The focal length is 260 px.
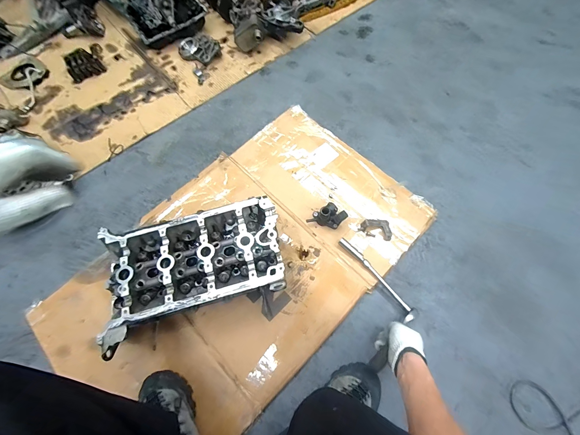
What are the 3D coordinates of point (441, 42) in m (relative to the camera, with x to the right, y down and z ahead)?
(0.582, -0.673, 1.011)

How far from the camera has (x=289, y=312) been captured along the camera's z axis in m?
0.653

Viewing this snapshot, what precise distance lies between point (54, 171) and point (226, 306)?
474mm

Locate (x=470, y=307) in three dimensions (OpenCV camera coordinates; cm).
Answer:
(45.6, 22.8, 66.5)

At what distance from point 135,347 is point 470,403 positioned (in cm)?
78.2

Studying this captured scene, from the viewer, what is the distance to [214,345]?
630 millimetres

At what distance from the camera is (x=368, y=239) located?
0.715 metres

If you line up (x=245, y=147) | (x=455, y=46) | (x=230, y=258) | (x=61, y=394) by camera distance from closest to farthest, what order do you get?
(x=61, y=394)
(x=230, y=258)
(x=245, y=147)
(x=455, y=46)

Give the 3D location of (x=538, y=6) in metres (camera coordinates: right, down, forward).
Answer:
(1.010, -0.858, 1.070)

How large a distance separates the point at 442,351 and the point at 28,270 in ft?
3.539

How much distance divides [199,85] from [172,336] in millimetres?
853

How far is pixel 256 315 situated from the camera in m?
0.653

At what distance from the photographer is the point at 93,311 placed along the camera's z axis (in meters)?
0.662

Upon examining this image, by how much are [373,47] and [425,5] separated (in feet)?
1.139

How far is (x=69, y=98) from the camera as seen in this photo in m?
0.929

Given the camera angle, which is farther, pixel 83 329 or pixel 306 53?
pixel 306 53

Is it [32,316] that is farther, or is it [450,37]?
[450,37]

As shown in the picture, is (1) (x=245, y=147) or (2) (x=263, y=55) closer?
(1) (x=245, y=147)

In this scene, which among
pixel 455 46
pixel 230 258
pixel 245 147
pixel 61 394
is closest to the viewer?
pixel 61 394

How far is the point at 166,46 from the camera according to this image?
3.347 ft

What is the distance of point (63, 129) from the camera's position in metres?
0.878

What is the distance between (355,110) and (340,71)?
0.621 feet

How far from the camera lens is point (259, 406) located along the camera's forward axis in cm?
57.8
